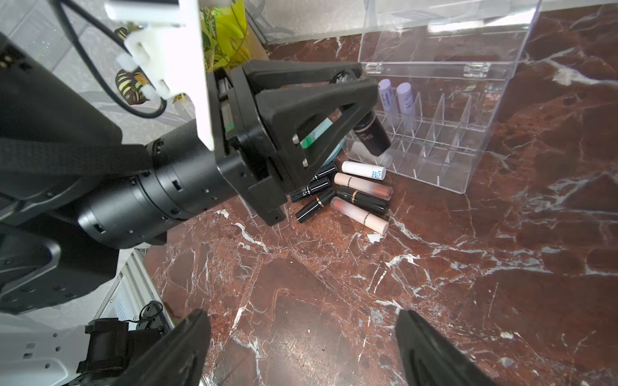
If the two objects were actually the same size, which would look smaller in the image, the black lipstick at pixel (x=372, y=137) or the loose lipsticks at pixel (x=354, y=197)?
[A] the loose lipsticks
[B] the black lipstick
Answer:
A
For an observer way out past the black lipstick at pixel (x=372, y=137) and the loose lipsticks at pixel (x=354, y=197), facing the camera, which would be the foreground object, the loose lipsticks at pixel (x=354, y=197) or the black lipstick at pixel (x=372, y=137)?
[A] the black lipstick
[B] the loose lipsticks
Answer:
B
